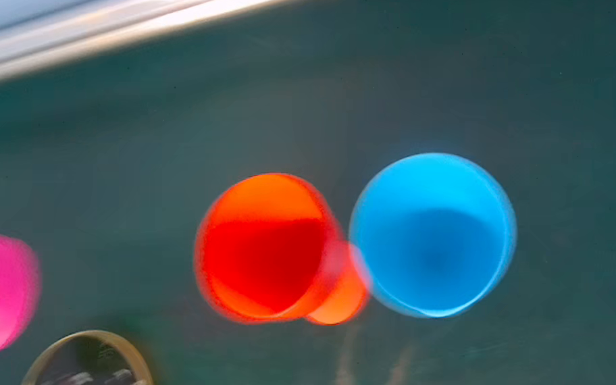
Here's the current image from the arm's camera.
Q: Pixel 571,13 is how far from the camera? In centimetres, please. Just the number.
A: 42.3
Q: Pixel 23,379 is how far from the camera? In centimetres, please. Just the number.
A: 49.0
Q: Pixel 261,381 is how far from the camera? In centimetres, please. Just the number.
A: 41.7
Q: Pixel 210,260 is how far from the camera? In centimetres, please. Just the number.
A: 28.3
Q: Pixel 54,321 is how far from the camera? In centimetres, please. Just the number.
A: 49.7
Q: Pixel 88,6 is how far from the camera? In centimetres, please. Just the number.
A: 48.8
